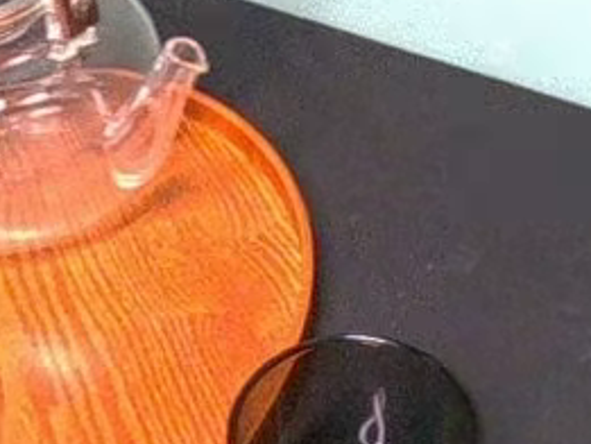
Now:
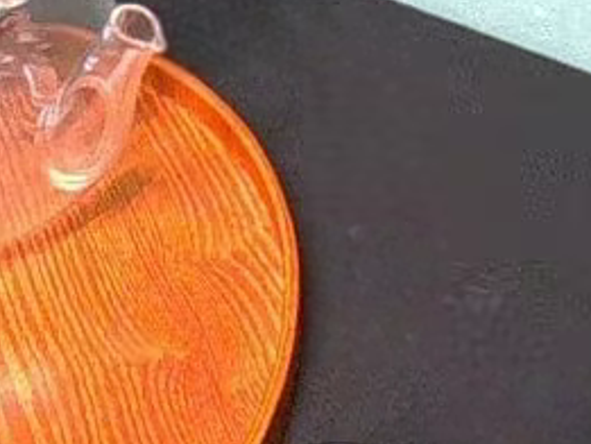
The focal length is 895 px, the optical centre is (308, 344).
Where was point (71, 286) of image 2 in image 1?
[129, 265]
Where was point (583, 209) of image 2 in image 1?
[538, 196]
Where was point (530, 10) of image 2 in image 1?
[493, 45]
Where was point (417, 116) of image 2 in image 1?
[402, 131]
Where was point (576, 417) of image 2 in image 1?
[533, 345]
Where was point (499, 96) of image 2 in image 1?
[469, 113]
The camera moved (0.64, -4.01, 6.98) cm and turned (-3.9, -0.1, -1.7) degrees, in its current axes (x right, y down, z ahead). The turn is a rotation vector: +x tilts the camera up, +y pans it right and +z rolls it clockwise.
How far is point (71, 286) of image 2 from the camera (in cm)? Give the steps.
Same point in image 1: (129, 265)
Lens distortion: small
With the camera's turn undone = (129, 265) rotated by (3.9, 0.1, 1.7) degrees = (132, 198)
Disparity in y = 198 - 286 = -88 px
Pixels from centre = 198 - 344 = -146 px
Depth = (focal length × move down - pixels from centre × move ahead) / disparity = (895 × (-4.01) - (-146) × 6.98) / (-88) = (-3588.95 - (-1019.08)) / (-88) = -2569.87 / (-88) = 29.2 cm
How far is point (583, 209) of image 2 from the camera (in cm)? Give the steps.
Same point in image 1: (538, 196)
Lens distortion: small
With the camera's turn undone = (538, 196) rotated by (3.9, 0.1, 1.7) degrees = (548, 140)
Disparity in y = 140 - 209 = -69 px
Pixels from centre = 140 - 344 = -204 px
Depth = (focal length × move down - pixels from centre × move ahead) / disparity = (895 × (-4.01) - (-204) × 6.98) / (-69) = (-3588.95 - (-1423.92)) / (-69) = -2165.03 / (-69) = 31.4 cm
